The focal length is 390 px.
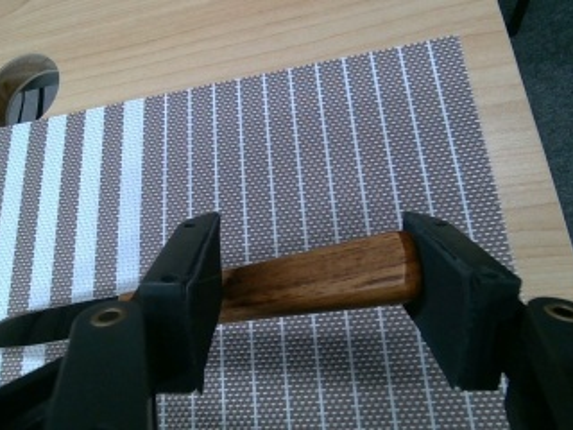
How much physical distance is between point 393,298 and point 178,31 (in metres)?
0.18

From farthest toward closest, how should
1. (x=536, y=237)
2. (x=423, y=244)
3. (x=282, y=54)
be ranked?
1. (x=282, y=54)
2. (x=536, y=237)
3. (x=423, y=244)

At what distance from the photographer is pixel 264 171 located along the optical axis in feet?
0.57

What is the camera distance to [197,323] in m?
0.08

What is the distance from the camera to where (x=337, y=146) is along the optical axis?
171 mm

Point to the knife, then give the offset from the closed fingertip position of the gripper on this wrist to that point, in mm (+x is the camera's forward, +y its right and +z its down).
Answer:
[307, 285], offset (-18, -2, 11)

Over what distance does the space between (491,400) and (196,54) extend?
198 millimetres

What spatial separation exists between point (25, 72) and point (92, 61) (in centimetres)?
5.1

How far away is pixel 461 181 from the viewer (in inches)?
6.19

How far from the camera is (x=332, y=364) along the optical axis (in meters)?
0.15

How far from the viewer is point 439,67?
0.563 ft

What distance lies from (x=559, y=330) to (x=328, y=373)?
9.6cm

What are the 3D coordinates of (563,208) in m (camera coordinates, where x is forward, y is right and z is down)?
(0.791, 0.558, -0.013)

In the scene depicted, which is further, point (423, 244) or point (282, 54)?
point (282, 54)

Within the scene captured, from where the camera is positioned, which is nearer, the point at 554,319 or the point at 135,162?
the point at 554,319

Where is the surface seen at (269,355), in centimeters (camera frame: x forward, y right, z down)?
(15.2, -0.7, 5.5)

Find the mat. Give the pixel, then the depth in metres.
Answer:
(276, 146), 0.176 metres

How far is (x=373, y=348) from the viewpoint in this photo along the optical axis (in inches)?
5.75

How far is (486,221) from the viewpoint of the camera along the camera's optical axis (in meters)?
0.15
